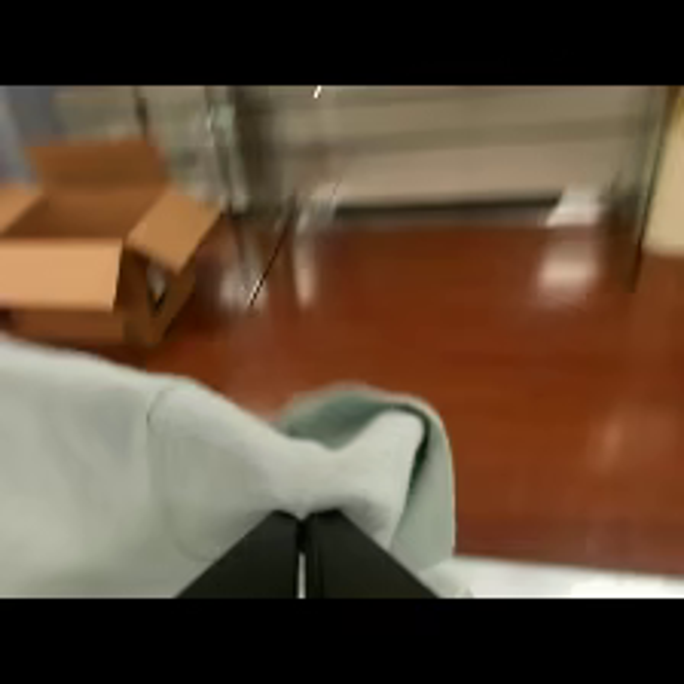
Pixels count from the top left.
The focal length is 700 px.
the spot at pixel (41, 236) distance from viewpoint: 2.78 m.
farthest of the spot at pixel (175, 258) and the spot at pixel (44, 175): The spot at pixel (44, 175).
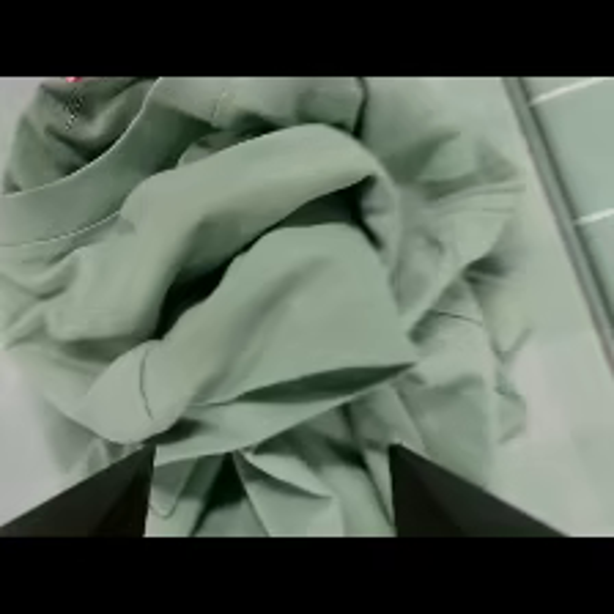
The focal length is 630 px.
the spot at pixel (483, 500) distance from viewpoint: 0.15 m.
farthest of the spot at pixel (409, 513) and the spot at pixel (513, 349): The spot at pixel (513, 349).
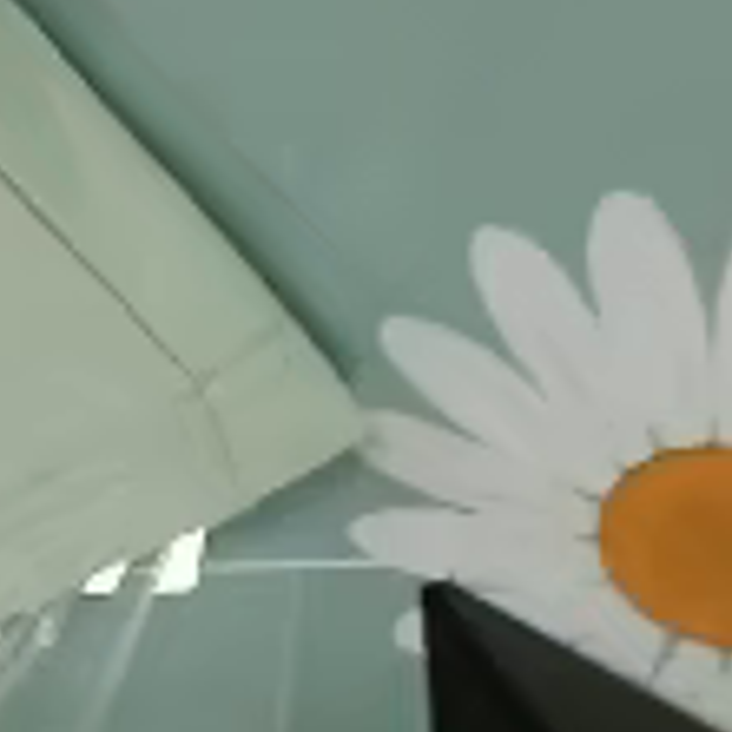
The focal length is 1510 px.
the spot at pixel (537, 366) distance from viewpoint: 0.24 m.
farthest of the spot at pixel (544, 464) and the spot at pixel (603, 89): The spot at pixel (544, 464).
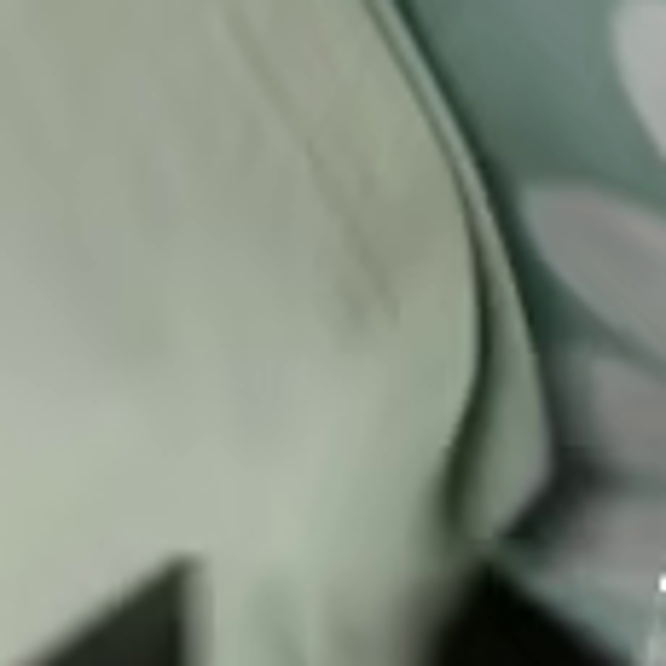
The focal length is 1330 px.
the spot at pixel (454, 657) distance from viewpoint: 0.18 m.
farthest of the spot at pixel (2, 304) and the spot at pixel (176, 263): The spot at pixel (2, 304).
